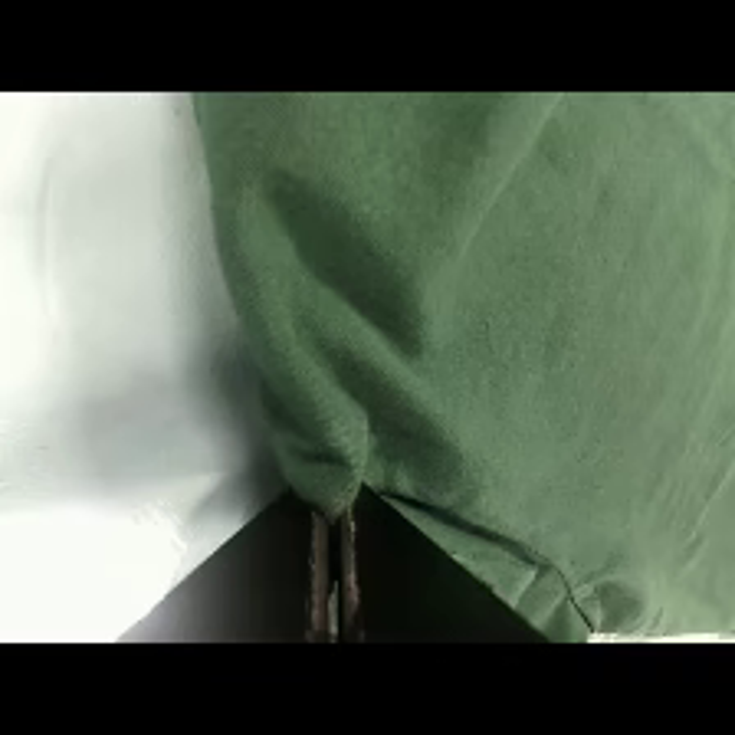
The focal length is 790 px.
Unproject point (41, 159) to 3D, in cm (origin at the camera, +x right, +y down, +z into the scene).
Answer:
(-4.6, -3.4, 12.1)

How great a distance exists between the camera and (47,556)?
0.147m

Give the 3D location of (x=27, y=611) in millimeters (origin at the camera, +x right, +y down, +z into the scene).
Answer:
(-59, 44, 149)

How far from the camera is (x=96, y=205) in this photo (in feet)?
0.420

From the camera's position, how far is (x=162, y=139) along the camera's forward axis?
0.430 ft

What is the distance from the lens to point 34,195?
4.83 inches

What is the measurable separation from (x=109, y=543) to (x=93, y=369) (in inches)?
1.45

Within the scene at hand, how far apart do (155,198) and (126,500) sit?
5.8cm

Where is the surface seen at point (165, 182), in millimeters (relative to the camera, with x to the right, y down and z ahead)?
(-30, -34, 134)

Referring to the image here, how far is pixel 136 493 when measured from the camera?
15.2 centimetres

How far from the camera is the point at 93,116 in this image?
12.3 cm

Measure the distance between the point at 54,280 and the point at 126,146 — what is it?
0.025 m

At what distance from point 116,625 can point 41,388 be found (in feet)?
0.183

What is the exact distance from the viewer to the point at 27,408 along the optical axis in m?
0.134

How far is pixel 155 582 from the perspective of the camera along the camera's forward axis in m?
0.162

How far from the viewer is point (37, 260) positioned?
12.6 centimetres
